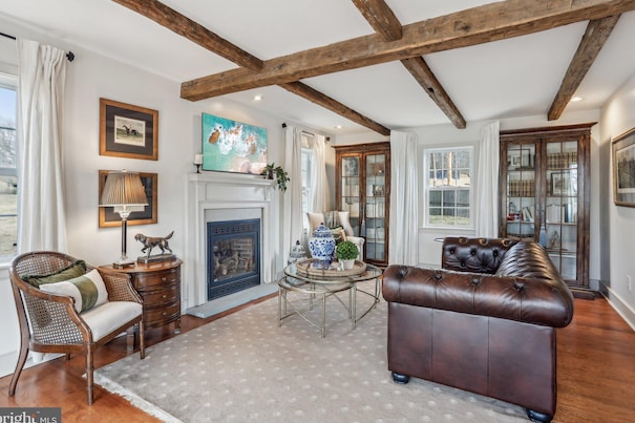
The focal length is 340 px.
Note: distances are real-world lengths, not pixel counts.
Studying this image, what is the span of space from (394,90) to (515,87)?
4.37 ft

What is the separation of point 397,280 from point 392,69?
216cm

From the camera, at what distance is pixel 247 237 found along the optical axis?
471cm

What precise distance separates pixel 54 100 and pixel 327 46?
2.16 m

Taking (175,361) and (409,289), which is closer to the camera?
(409,289)

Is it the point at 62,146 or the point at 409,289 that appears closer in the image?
the point at 409,289

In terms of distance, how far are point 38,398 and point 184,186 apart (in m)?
2.17

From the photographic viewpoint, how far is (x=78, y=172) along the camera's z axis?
2919 mm

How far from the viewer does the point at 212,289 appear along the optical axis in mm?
4172

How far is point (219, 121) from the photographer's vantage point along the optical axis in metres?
4.18

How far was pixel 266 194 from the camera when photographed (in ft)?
16.0

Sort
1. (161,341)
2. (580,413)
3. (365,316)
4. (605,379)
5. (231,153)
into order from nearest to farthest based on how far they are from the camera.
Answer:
(580,413), (605,379), (161,341), (365,316), (231,153)

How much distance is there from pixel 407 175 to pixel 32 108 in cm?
490

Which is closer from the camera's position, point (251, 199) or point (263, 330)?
point (263, 330)

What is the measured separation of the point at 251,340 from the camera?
304 centimetres

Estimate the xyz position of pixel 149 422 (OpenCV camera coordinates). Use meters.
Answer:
(-0.94, 1.18, 1.96)

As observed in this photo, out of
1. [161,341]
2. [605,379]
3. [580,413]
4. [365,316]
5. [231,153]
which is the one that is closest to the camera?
[580,413]

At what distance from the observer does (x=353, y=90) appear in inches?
156

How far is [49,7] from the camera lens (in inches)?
92.0

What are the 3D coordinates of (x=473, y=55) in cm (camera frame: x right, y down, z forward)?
(136, -136, 292)

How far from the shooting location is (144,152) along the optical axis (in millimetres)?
3394

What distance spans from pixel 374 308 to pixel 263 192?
2172mm

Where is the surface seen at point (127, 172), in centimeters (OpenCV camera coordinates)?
(-167, -34, 305)
